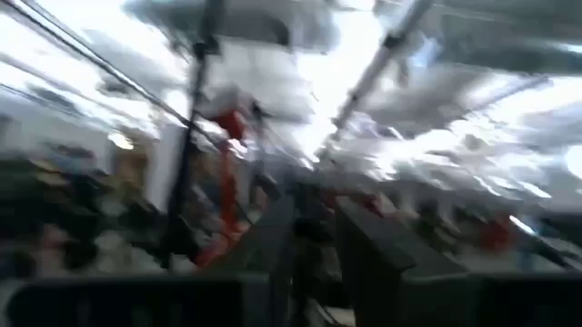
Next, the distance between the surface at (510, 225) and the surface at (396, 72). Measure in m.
Estimated: 2.426m.

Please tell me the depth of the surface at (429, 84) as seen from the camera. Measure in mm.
Around 1897mm.

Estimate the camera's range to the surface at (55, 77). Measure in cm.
The depth is 234.9cm.

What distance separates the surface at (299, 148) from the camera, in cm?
About 299.9cm.

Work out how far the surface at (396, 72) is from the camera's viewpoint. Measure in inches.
Its depth is about 71.3in.

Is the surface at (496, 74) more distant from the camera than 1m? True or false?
true

